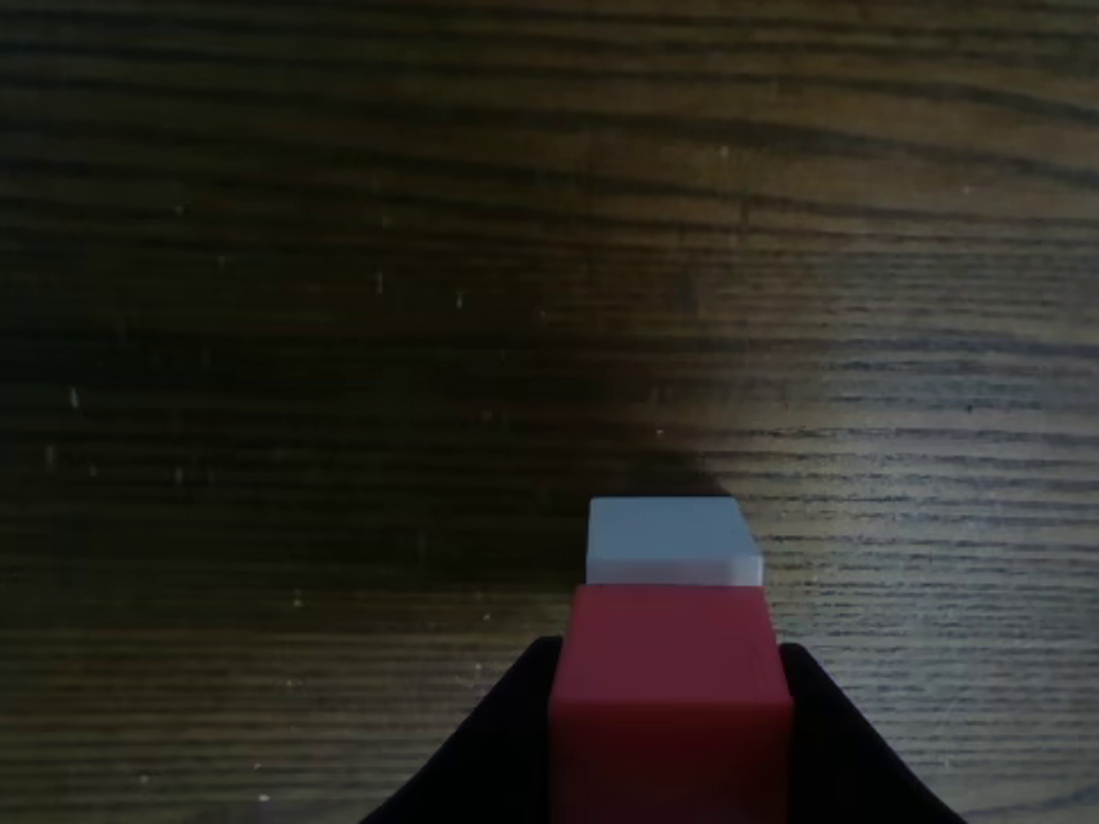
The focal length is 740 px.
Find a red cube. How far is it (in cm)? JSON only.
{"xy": [671, 701], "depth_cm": 7.7}
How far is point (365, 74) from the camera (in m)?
0.115
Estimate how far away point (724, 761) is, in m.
0.078
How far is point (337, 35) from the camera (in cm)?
11.3
